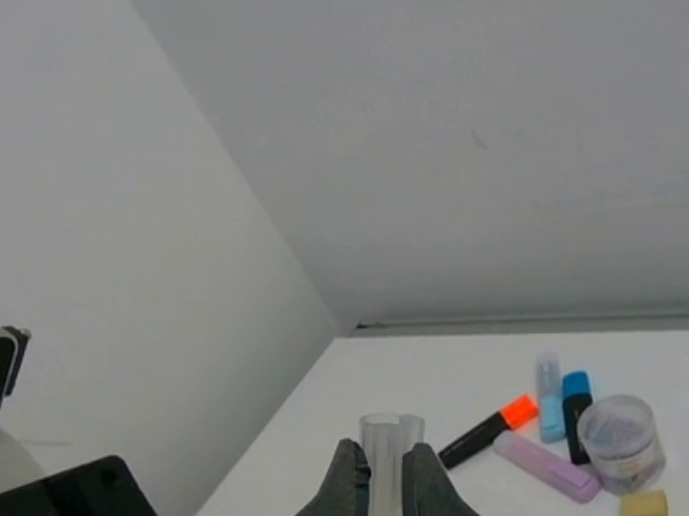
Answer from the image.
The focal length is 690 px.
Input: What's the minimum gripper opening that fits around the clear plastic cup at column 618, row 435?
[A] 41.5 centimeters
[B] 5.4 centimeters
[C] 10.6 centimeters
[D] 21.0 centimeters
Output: B
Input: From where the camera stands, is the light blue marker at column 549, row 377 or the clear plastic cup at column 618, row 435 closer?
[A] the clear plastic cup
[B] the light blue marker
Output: A
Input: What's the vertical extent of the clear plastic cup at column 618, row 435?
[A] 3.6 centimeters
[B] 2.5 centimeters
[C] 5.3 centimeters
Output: C
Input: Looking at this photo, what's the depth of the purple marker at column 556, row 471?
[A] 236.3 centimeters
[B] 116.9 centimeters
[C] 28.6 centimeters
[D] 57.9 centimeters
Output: D
